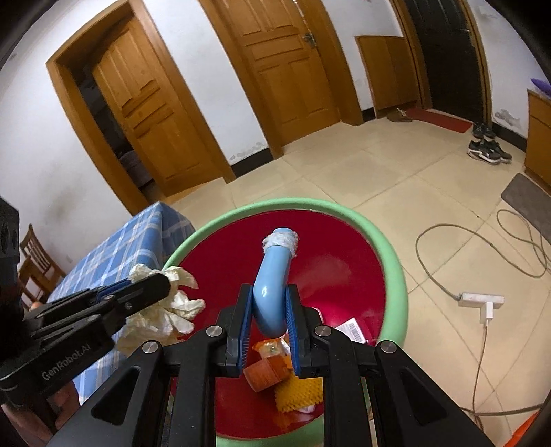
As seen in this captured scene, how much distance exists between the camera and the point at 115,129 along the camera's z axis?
7.344 feet

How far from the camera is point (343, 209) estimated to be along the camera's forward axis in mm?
179

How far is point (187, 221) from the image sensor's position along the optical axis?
0.48m

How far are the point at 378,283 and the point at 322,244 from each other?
91 millimetres

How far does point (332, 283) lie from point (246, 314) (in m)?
0.22

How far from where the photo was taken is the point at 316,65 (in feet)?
4.97

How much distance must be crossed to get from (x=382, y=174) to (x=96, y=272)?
131.0 centimetres

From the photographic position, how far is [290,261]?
132 mm

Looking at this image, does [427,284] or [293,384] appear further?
[427,284]

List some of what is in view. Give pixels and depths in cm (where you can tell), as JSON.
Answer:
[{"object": "white power strip", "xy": [482, 299]}, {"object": "bent light-blue tube", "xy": [274, 275], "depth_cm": 11.8}, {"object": "labelled paper", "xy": [351, 328], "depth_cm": 29.9}, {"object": "basin", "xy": [395, 271], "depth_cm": 11.1}, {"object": "wad", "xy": [172, 309], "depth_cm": 14.4}]

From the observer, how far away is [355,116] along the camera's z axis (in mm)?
1681

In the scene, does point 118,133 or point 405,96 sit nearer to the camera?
point 405,96

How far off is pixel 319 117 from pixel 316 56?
655 millimetres

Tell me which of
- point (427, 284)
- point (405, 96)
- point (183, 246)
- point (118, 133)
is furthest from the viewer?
point (118, 133)

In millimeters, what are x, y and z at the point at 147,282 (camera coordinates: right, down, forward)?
(-83, 32, 124)

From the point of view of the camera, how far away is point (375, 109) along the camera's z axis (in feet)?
5.45

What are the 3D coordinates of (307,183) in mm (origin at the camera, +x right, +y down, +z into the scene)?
(229, -323, 1279)

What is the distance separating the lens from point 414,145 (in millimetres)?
1167
